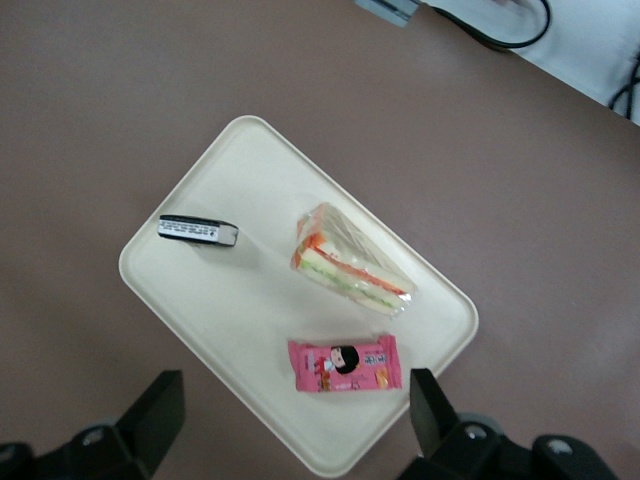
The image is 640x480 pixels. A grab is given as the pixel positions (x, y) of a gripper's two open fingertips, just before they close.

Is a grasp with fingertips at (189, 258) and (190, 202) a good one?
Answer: Yes

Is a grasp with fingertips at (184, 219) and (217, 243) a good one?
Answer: No

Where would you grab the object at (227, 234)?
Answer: [[197, 252], [203, 210]]

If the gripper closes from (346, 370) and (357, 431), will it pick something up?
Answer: No

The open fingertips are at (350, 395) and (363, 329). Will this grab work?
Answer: Yes

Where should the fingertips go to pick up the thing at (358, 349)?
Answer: [[341, 332], [347, 392]]

